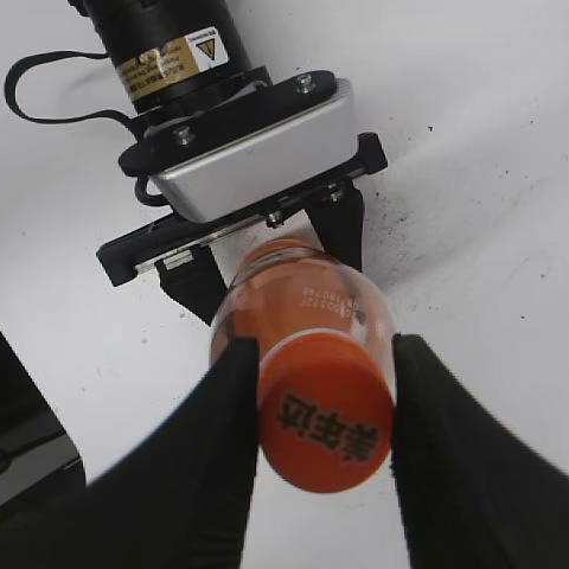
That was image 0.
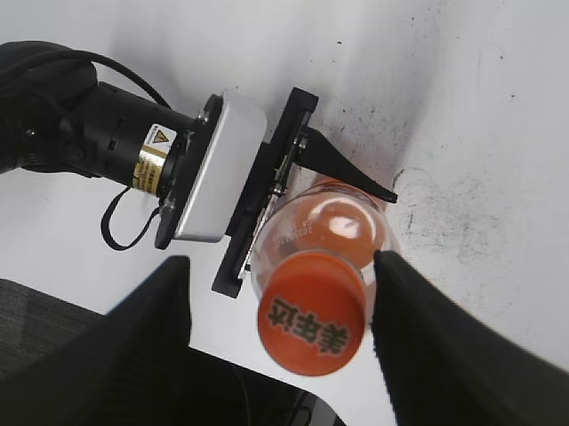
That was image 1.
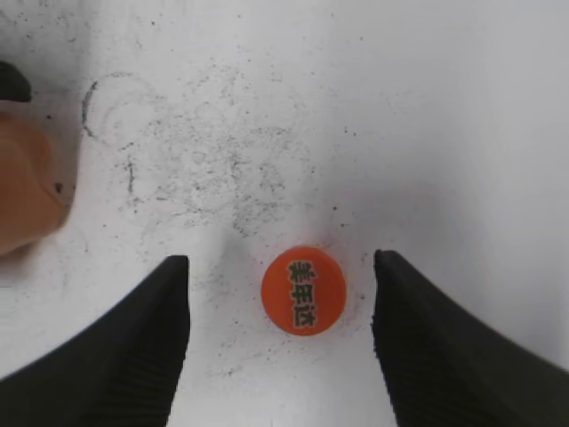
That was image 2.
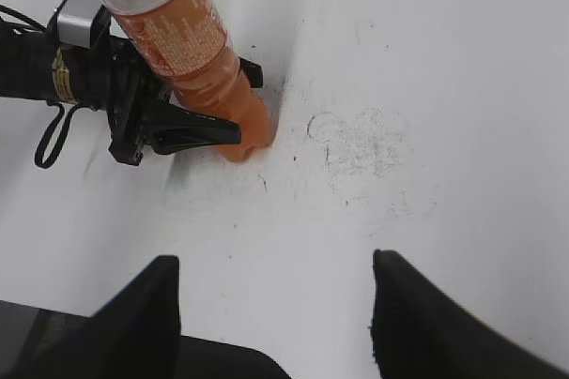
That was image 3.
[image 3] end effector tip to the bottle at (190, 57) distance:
20.1 cm
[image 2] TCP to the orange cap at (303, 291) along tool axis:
1.8 cm
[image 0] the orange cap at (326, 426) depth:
11.1 cm
